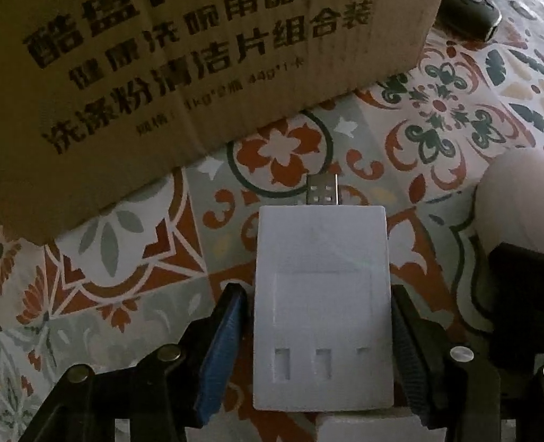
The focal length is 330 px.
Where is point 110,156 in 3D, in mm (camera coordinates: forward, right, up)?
(117, -65, 25)

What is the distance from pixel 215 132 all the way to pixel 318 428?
0.403ft

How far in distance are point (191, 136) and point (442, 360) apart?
123 mm

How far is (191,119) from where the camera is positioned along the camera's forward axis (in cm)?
12.4

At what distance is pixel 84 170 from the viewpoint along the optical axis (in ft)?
0.377

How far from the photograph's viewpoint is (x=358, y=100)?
0.520ft

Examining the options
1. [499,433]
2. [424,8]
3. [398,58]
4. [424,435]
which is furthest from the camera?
[398,58]

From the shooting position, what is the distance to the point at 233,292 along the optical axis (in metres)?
0.115

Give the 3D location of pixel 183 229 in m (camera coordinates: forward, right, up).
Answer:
(0.142, -0.040, -0.004)

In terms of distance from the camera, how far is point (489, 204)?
0.108m

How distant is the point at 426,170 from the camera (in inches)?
5.51

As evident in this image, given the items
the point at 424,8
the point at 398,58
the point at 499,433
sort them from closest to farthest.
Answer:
1. the point at 499,433
2. the point at 424,8
3. the point at 398,58

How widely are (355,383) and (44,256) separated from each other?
163 mm

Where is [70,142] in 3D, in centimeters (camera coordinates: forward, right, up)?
(9.9, -7.4, 2.7)

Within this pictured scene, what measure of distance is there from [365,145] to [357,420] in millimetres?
119

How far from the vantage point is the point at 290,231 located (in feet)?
0.391

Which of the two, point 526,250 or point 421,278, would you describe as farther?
point 421,278

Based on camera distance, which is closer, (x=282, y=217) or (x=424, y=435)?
(x=424, y=435)

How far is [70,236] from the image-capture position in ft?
0.484

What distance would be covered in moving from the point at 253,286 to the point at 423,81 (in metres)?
0.147

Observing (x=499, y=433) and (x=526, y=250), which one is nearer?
(x=499, y=433)

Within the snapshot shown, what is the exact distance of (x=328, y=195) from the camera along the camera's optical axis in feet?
0.444

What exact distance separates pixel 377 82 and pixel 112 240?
0.161m
